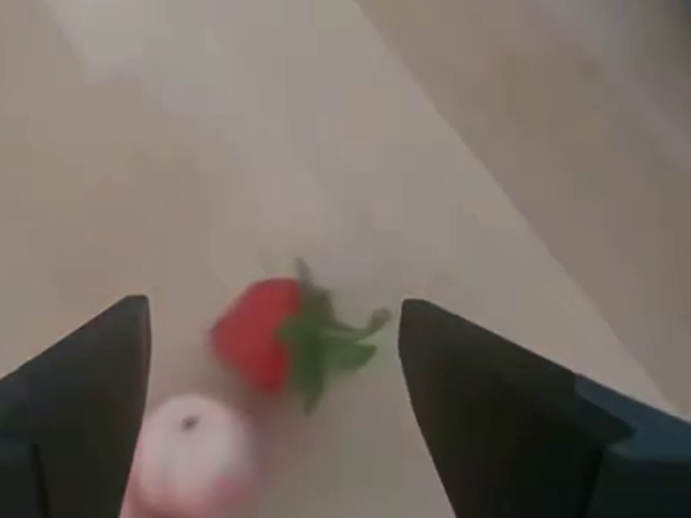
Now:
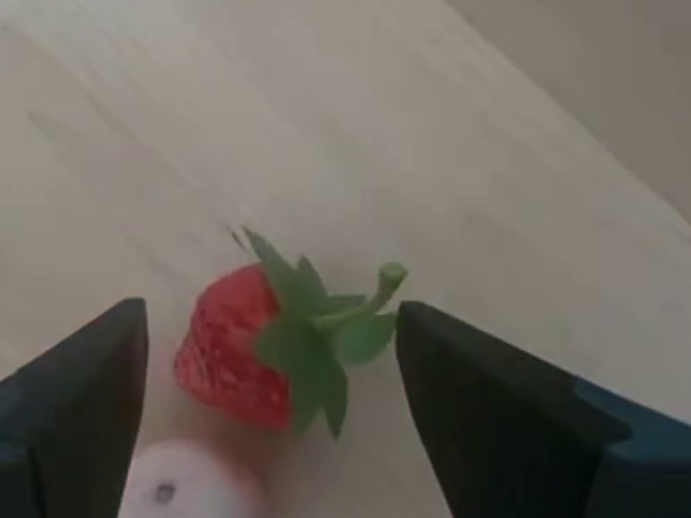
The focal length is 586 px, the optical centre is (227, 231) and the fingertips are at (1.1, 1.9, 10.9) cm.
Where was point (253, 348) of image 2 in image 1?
[271, 333]
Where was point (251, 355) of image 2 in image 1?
[271, 337]
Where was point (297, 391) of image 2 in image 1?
[296, 374]
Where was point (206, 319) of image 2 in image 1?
[242, 307]
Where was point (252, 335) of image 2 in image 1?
[273, 323]
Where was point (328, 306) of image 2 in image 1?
[331, 324]
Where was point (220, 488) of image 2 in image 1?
[230, 429]
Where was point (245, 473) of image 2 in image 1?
[250, 422]
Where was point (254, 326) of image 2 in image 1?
[276, 318]
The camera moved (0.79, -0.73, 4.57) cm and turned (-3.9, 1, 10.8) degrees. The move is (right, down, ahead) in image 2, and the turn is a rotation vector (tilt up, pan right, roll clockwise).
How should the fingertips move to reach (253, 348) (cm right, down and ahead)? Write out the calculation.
Same point in image 1: (271, 333)
Lens distortion: small
Corrected for the turn = (271, 333) rotated by (3.9, -1, -10.8) degrees = (275, 283)
Shift in y = 283 - 348 = -65 px
Pixels from centre = 283 - 231 = 52 px
Depth = (focal length · move down - pixels from centre · move ahead) / shift = (586 · (-0.73) - 52 · 4.57) / (-65) = (-427.78 - 237.64) / (-65) = -665.42 / (-65) = 10.2 cm
Right of the camera = (x - centre x) · depth / focal length = (253 - 227) · 10.2 / 586 = 0.5 cm
Down from the camera = (y - centre y) · depth / focal length = (348 - 231) · 10.2 / 586 = 2.0 cm
From the fingertips = (right, down, depth) - fingertips = (0.5, 2.0, 10.2) - (1.1, 1.9, 10.9) = (-0.6, 0.1, -0.7) cm
If I closed now, would that point be between the fingertips? yes
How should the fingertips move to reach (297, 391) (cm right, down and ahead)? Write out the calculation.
Same point in image 1: (296, 374)
Lens distortion: small
Corrected for the turn = (296, 374) rotated by (3.9, -1, -10.8) degrees = (306, 318)
Shift in y = 318 - 391 = -73 px
Pixels from centre = 318 - 231 = 87 px
Depth = (focal length · move down - pixels from centre · move ahead) / shift = (586 · (-0.73) - 87 · 4.57) / (-73) = (-427.78 - 397.59) / (-73) = -825.37 / (-73) = 11.3 cm
Right of the camera = (x - centre x) · depth / focal length = (297 - 227) · 11.3 / 586 = 1.3 cm
Down from the camera = (y - centre y) · depth / focal length = (391 - 231) · 11.3 / 586 = 3.1 cm
From the fingertips = (right, down, depth) - fingertips = (1.3, 3.1, 11.3) - (1.1, 1.9, 10.9) = (0.2, 1.2, 0.4) cm
If I closed now, would that point be between the fingertips? maybe
